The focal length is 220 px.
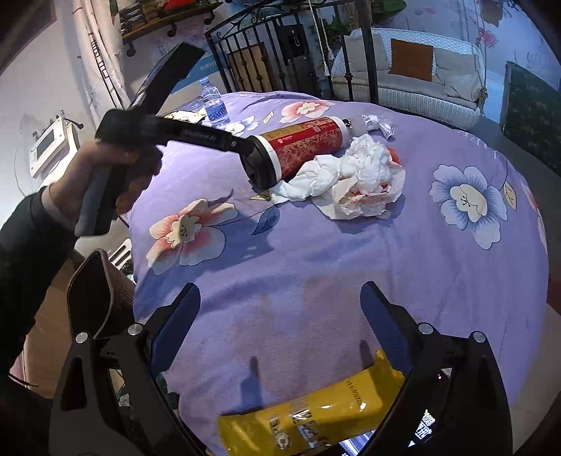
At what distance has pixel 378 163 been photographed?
0.225 meters

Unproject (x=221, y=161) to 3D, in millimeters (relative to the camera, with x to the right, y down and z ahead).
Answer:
(-132, -144, 445)

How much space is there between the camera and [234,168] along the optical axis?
0.406m

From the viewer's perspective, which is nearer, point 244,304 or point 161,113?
point 244,304

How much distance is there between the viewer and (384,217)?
246 mm

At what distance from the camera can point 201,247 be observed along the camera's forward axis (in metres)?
0.277

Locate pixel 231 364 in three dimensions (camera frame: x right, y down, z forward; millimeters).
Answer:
(-47, 130, 170)

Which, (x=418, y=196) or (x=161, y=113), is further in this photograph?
(x=161, y=113)

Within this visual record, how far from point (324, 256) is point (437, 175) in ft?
0.722

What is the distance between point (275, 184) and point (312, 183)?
0.060 metres

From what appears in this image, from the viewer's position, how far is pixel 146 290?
0.265 metres

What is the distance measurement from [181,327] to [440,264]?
0.782 feet

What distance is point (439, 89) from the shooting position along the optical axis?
88.7 cm

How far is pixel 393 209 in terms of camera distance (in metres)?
0.251

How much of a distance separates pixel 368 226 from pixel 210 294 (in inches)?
7.87

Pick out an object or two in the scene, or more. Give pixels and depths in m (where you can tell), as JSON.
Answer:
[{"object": "yellow packet", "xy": [309, 410], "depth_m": 0.104}, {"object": "trash bin", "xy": [90, 288]}]

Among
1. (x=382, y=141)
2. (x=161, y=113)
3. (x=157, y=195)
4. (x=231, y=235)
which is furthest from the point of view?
(x=161, y=113)

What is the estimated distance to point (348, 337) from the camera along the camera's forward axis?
0.165 m
